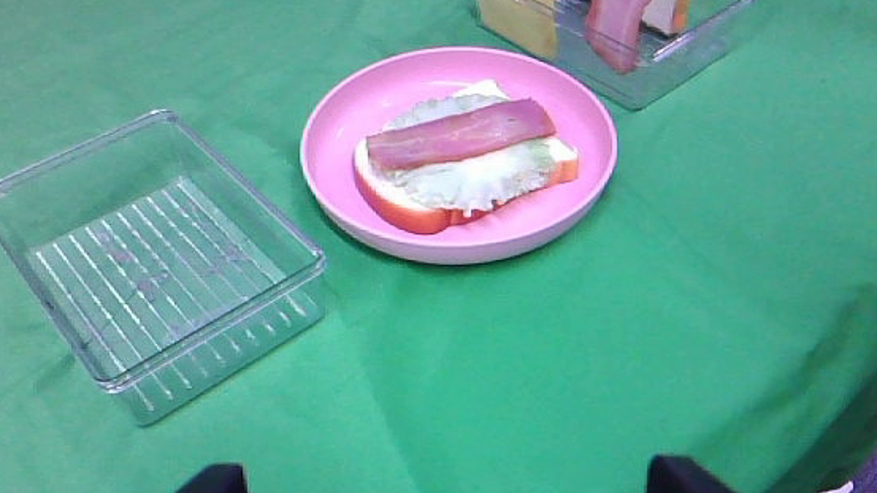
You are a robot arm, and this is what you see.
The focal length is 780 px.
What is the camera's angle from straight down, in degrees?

45

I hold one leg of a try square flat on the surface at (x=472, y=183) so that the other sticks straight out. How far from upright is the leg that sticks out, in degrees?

10

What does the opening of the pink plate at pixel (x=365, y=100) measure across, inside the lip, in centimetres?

19

